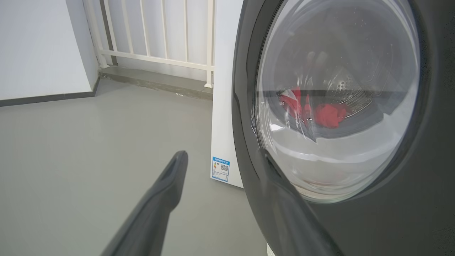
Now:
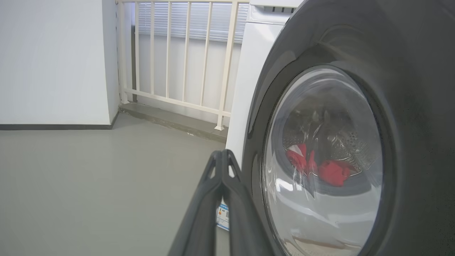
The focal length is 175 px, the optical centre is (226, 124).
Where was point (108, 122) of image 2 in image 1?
[90, 89]
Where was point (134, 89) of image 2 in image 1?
[111, 49]
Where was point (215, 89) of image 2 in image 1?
[200, 42]
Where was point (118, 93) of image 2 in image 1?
[95, 57]
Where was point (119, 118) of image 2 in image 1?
[101, 85]
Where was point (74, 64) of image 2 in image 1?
[36, 25]
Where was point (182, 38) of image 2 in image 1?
out of view
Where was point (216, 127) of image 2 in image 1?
[206, 85]
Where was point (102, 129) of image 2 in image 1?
[84, 97]
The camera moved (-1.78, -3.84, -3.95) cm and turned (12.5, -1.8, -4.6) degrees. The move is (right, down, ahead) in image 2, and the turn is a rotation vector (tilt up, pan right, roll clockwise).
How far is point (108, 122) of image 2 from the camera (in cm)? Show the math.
Same point in image 1: (90, 89)
Lens distortion: small
With the camera's turn undone = (90, 89) rotated by (-12.5, 1.8, 4.6) degrees = (103, 118)
Shift in x = 103 − 108 = -5 px, too small to triangulate
Estimated depth ≈ 127.9 cm
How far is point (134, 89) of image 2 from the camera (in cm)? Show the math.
Same point in image 1: (111, 49)
Lens distortion: small
With the camera's turn undone = (111, 49) rotated by (-12.5, 1.8, 4.6) degrees = (131, 84)
Shift in y = 84 − 89 = -5 px, too small to triangulate
Estimated depth ≈ 154.0 cm
